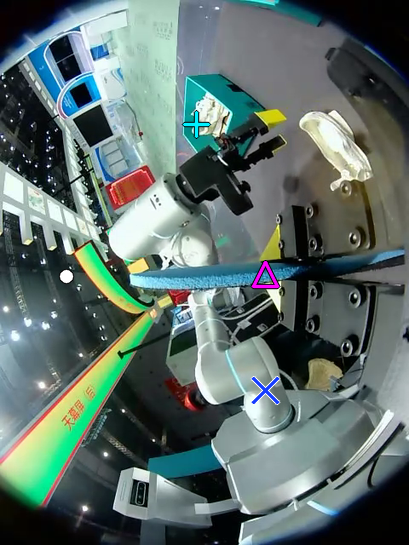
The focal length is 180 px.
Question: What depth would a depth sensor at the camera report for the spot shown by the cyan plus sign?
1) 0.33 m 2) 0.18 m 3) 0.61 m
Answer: 3)

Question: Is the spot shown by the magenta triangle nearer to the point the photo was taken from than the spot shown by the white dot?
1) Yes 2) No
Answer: 1)

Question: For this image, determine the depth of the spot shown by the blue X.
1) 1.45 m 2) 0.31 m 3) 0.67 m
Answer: 2)

